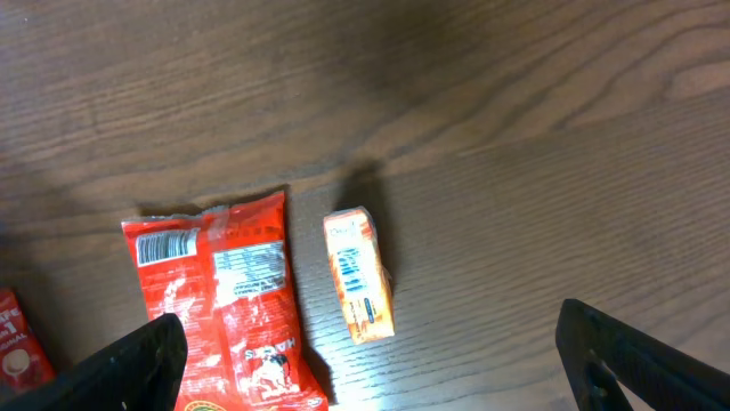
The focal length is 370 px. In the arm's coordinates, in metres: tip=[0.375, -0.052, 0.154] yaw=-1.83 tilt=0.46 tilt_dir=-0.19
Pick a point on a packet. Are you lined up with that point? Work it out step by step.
Packet: at (358, 272)
Where the gripper would land: (369, 272)
Gap right in the image ≈ -0.005 m
Gap up in the image ≈ 0.001 m
Image right, in the arm's axes = (cos(yaw), sin(yaw)) = (cos(-1.83), sin(-1.83)) = (-0.256, -0.967)
Image up, in the arm's axes = (-sin(yaw), cos(yaw)) = (0.967, -0.256)
Move = gap right × image right + gap up × image up = -0.005 × (-0.256, -0.967) + 0.001 × (0.967, -0.256) = (0.002, 0.005) m
Target = tip + move = (0.375, -0.052) + (0.002, 0.005) = (0.377, -0.047) m
Length of the move = √(0.002² + 0.005²) = 0.005 m
Lined up (within 0.02 m)? 0.005 < 0.02, so yes
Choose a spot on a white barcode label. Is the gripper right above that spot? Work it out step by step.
White barcode label: at (163, 246)
Where the gripper would land: (369, 272)
Gap right in the image ≈ -0.131 m
Gap up in the image ≈ 0.012 m
Image right, in the arm's axes = (cos(yaw), sin(yaw)) = (cos(-1.83), sin(-1.83)) = (-0.256, -0.967)
Image up, in the arm's axes = (-sin(yaw), cos(yaw)) = (0.967, -0.256)
Move = gap right × image right + gap up × image up = -0.131 × (-0.256, -0.967) + 0.012 × (0.967, -0.256) = (0.045, 0.124) m
Target = tip + move = (0.375, -0.052) + (0.045, 0.124) = (0.420, 0.072) m
Length of the move = √(0.045² + 0.124²) = 0.132 m
Lined up (within 0.02 m)? 0.132 ≥ 0.02, so no
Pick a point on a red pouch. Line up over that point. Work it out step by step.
Red pouch: at (209, 257)
Where the gripper would land: (369, 272)
Gap right in the image ≈ -0.101 m
Gap up in the image ≈ 0.005 m
Image right, in the arm's axes = (cos(yaw), sin(yaw)) = (cos(-1.83), sin(-1.83)) = (-0.256, -0.967)
Image up, in the arm's axes = (-sin(yaw), cos(yaw)) = (0.967, -0.256)
Move = gap right × image right + gap up × image up = -0.101 × (-0.256, -0.967) + 0.005 × (0.967, -0.256) = (0.031, 0.096) m
Target = tip + move = (0.375, -0.052) + (0.031, 0.096) = (0.406, 0.044) m
Length of the move = √(0.031² + 0.096²) = 0.101 m
Lined up before moving (within 0.02 m)? 0.101 ≥ 0.02, so no
